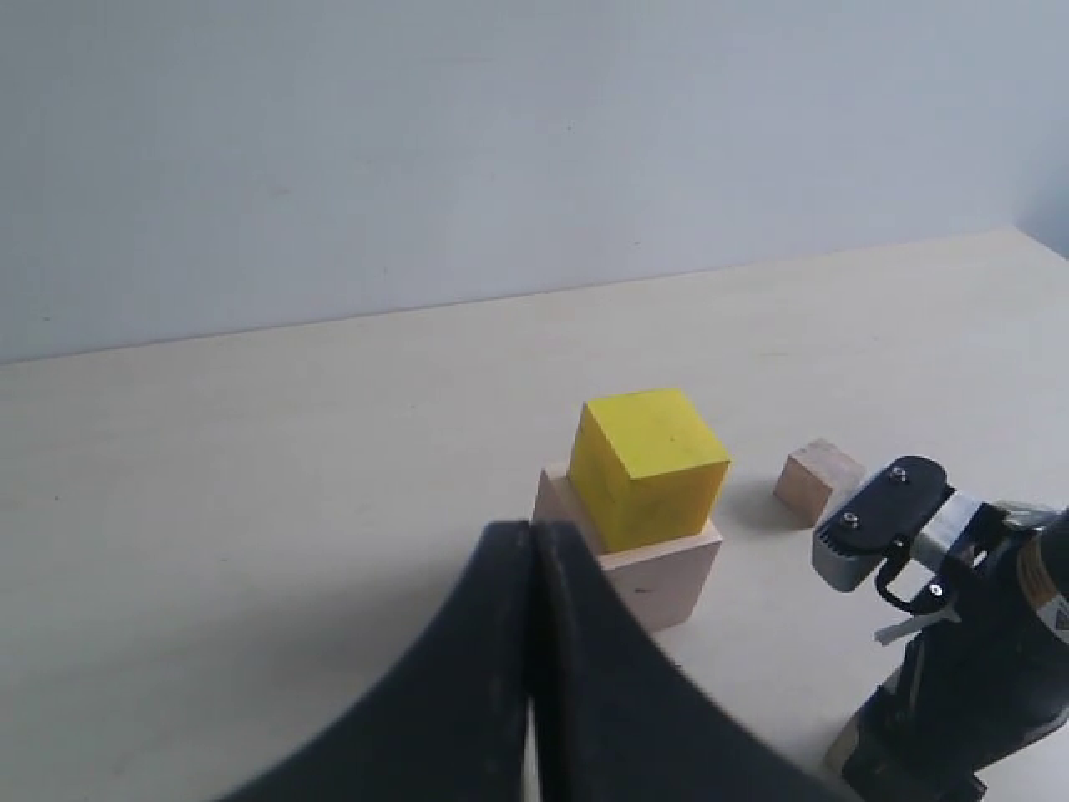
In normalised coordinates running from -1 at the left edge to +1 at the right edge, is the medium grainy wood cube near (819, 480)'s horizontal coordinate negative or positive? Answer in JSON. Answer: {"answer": "positive"}
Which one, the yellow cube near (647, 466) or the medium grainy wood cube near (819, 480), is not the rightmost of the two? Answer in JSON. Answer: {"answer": "the yellow cube"}
